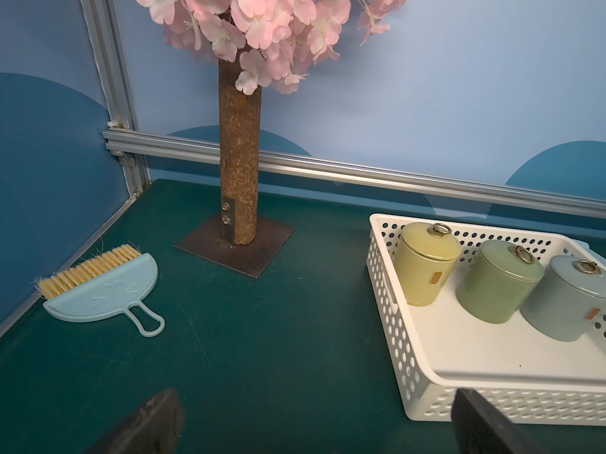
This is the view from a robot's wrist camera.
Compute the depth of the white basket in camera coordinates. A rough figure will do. 25 centimetres.
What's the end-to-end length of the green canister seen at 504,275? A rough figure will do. 10 centimetres end to end.
